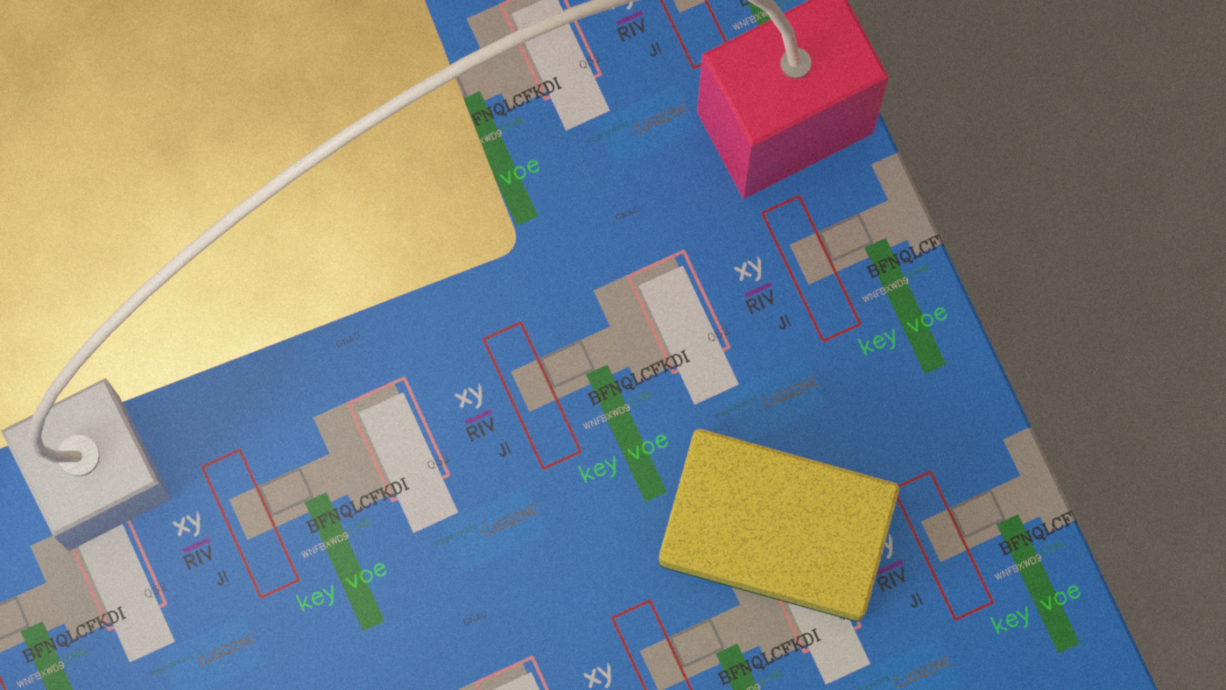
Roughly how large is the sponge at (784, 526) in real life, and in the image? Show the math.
Actual span ≈ 11.1 cm
Opposite edges: (675, 496), (881, 554)
Span in pixels = √((881 - 675)² + (554 - 496)²) = 214 px
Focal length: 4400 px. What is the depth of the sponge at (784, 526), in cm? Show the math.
Distance = focal length · actual span / span in pixels = 4400 · 11.1 / 214 = 228.2 cm
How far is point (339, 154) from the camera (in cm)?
235.5
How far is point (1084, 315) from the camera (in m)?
3.253
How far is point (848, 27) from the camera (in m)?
2.222
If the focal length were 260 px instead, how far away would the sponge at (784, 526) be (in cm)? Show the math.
Distance = focal length · actual span / span in pixels = 260 · 11.1 / 214 = 13.5 cm
